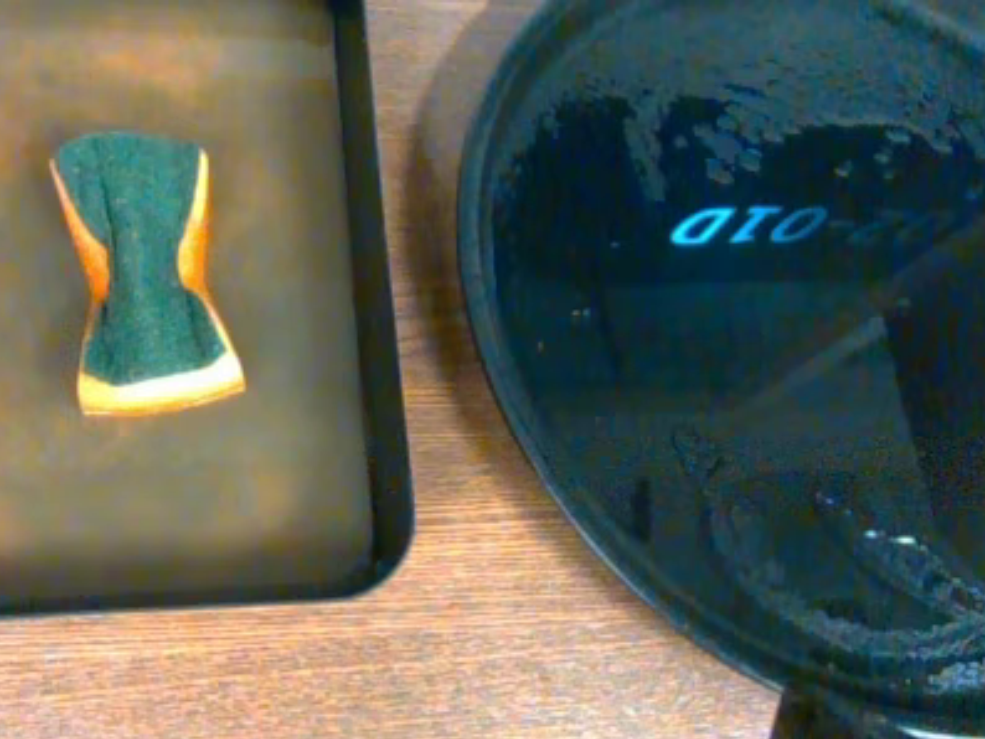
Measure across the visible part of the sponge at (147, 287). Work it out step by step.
True size: about 9.9 cm
Opposite edges: (129, 135), (163, 410)
Size in the image = sqrt((163 - 129)^2 + (410 - 135)^2) = 277 px
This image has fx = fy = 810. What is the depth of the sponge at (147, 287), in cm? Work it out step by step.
Depth = focal length * true size / size in the image = 810 * 9.9 / 277 = 28.9 cm
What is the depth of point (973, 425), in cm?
33.2
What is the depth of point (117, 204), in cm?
27.7
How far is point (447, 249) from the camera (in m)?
0.325
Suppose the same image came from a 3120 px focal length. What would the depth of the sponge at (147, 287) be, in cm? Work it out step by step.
Depth = focal length * true size / size in the image = 3120 * 9.9 / 277 = 111.5 cm
